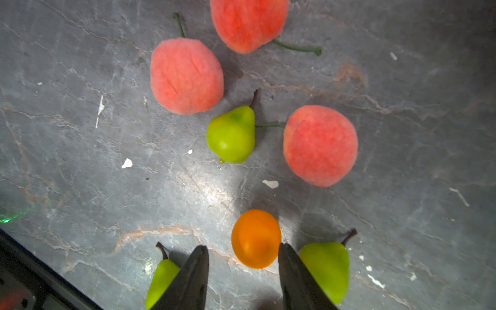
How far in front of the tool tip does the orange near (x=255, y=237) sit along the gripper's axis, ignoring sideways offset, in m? 0.010m.
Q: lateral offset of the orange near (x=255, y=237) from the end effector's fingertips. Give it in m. Right: 0.009m.
